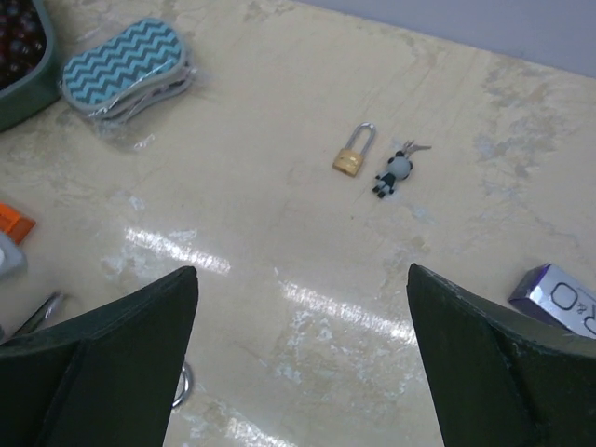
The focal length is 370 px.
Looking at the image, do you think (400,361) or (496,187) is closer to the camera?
(400,361)

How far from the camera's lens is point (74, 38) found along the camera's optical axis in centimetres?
51.4

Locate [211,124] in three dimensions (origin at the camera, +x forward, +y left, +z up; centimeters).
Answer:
(47.1, 12.1, 13.5)

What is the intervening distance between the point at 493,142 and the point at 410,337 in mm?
263

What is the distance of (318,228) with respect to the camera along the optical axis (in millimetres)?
429

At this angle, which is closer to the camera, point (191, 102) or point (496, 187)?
point (496, 187)

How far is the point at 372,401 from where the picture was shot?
0.38m

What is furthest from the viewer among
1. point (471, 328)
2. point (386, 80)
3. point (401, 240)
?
point (386, 80)

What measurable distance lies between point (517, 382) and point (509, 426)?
1.1 centimetres

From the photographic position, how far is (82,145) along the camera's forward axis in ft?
1.53

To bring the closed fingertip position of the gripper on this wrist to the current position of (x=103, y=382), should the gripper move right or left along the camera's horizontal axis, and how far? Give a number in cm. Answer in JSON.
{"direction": "left", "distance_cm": 4.3}

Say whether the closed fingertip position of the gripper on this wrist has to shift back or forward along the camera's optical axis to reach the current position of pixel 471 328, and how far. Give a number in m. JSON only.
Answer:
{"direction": "back", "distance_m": 0.058}

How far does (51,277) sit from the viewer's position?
0.42 m

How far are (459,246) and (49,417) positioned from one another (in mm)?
420

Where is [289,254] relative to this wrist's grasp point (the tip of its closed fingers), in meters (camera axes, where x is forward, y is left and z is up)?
(0.272, 0.017, -0.011)

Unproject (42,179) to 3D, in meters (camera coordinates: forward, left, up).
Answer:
(0.455, 0.330, 0.063)

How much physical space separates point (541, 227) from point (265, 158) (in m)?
0.34

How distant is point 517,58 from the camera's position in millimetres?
490

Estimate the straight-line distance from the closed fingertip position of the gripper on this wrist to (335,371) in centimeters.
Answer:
27.3

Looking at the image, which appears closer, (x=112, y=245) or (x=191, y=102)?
(x=112, y=245)

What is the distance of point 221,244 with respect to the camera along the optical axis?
0.43 meters

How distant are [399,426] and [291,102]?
0.40 m

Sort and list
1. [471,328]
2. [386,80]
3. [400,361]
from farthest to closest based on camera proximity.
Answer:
[386,80]
[400,361]
[471,328]

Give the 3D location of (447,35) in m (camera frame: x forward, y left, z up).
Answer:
(0.498, -0.195, 0.265)

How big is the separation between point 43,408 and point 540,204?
0.50m

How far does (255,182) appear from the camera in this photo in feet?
1.47

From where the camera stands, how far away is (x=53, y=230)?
0.44m
